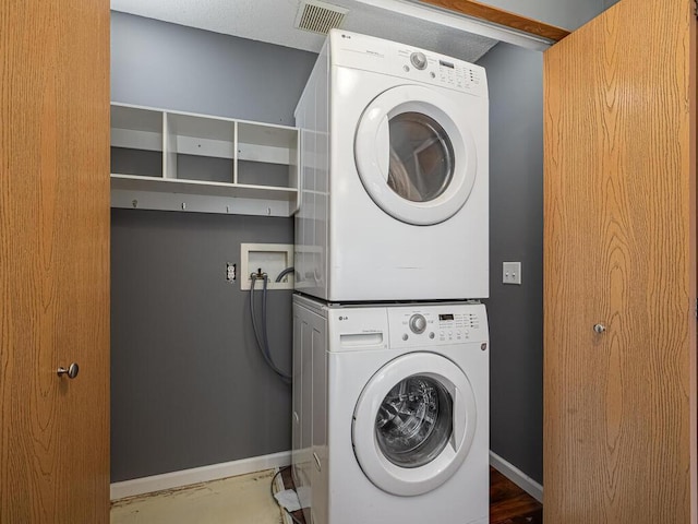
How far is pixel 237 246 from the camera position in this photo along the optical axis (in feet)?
6.49

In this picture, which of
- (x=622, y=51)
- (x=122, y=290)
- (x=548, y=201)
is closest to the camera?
(x=622, y=51)

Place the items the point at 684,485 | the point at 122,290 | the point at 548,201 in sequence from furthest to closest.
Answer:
the point at 122,290, the point at 548,201, the point at 684,485

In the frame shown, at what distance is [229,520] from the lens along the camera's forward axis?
1.62 metres

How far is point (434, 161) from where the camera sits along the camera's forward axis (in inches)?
58.4

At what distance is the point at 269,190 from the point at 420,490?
145 centimetres

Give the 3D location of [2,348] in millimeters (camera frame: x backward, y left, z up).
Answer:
(-683, 653, -163)

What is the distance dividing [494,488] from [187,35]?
9.34ft

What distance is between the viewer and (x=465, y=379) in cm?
138

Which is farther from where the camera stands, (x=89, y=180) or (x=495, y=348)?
(x=495, y=348)

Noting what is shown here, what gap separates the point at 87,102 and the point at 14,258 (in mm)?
503

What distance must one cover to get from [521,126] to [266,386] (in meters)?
1.98

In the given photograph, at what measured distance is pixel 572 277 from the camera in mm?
1354

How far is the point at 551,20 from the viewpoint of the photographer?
1.46m

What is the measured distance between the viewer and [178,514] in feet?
5.45

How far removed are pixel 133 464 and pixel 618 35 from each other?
2695 mm

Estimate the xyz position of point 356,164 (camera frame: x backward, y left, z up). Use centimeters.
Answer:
(-130, -3, 35)

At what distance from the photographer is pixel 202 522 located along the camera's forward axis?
63.3 inches

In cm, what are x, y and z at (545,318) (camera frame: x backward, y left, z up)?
(-148, -81, -23)

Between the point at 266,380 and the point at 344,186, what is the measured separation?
1272mm

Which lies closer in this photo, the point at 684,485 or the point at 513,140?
the point at 684,485

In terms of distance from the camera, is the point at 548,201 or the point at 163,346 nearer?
the point at 548,201

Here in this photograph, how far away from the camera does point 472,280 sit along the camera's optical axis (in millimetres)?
1470
